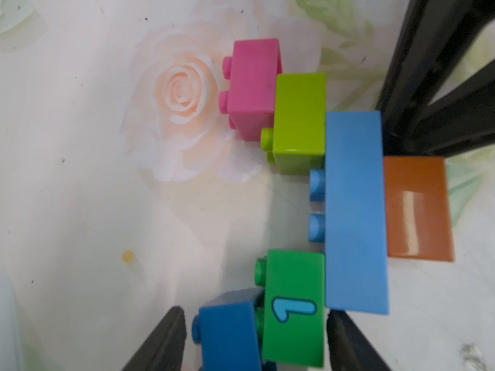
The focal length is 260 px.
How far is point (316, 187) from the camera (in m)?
0.099
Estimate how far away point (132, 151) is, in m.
0.148
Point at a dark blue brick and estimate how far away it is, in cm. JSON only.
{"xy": [230, 352], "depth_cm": 8.8}
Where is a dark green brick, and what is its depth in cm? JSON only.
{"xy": [293, 307], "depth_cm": 8.6}
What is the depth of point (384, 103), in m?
0.103
